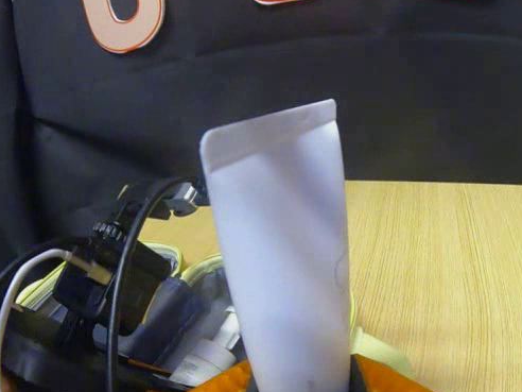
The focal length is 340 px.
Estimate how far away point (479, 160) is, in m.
0.53
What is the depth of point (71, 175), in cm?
79.9
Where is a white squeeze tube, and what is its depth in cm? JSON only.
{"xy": [271, 155], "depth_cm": 7.7}
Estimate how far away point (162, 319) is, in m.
0.33
